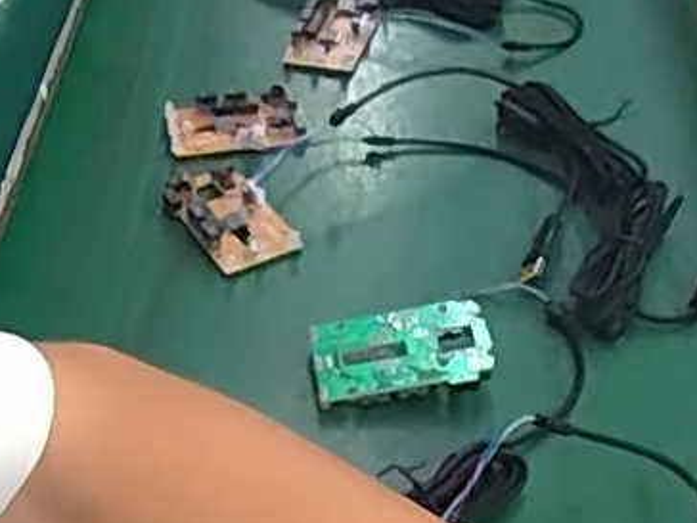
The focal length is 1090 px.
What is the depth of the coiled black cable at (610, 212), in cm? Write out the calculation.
Opposite edges: (517, 82), (620, 337)
Actual size ≈ 13.9 cm
Size in the image = √((620 − 517)² + (337 − 82)²) = 275 px
Depth = focal length × actual size / size in the image = 1090 × 13.9 / 275 = 55.1 cm
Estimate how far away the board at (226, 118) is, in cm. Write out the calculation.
Opposite edges: (165, 136), (301, 115)
Actual size ≈ 7.8 cm
Size in the image = √((301 − 165)² + (136 − 115)²) = 138 px
Depth = focal length × actual size / size in the image = 1090 × 7.8 / 138 = 61.6 cm
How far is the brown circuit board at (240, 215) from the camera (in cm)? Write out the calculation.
Opposite edges: (182, 170), (268, 266)
Actual size ≈ 6.7 cm
Size in the image = √((268 − 182)² + (266 − 170)²) = 129 px
Depth = focal length × actual size / size in the image = 1090 × 6.7 / 129 = 56.6 cm
